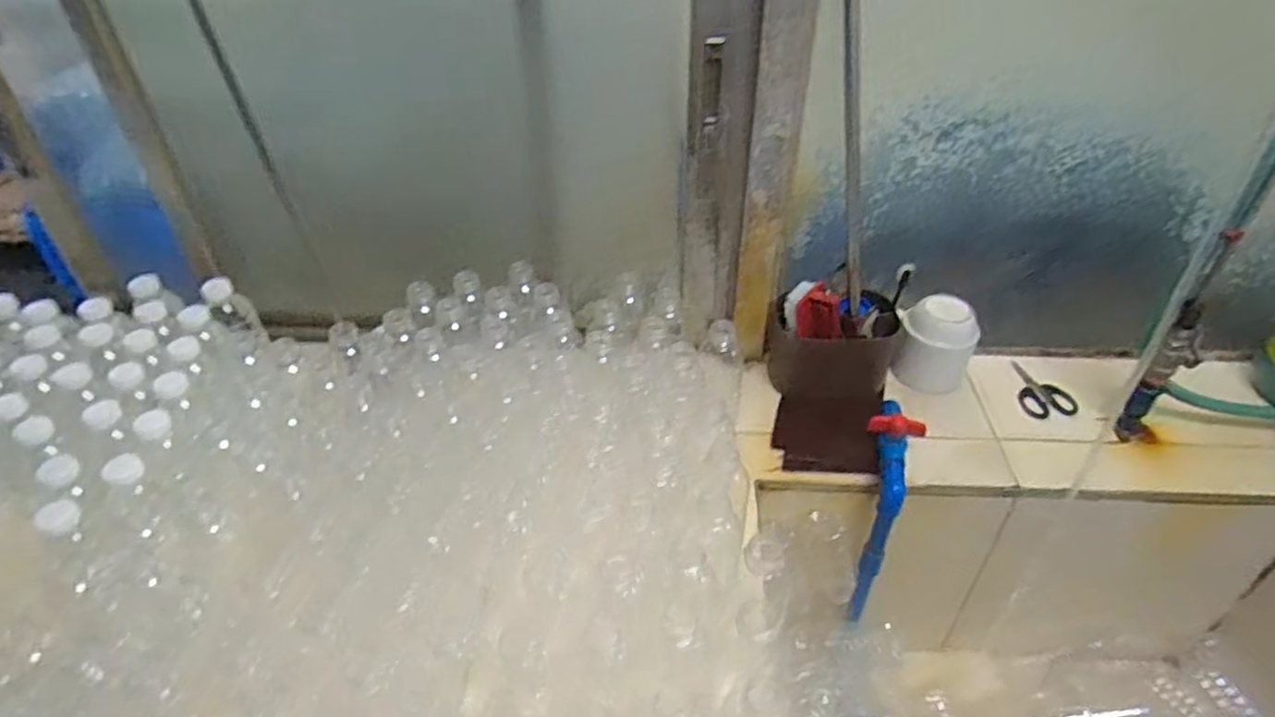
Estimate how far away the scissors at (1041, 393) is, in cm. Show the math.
Edge pixels: (1011, 366), (1079, 406)
Physical size parallel to the image plane ≈ 10.8 cm
Size in the image = √((1079 - 1011)² + (406 - 366)²) = 79 px
Focal length ≈ 690 px
Depth = focal length × physical size / size in the image = 690 × 10.8 / 79 = 94.3 cm
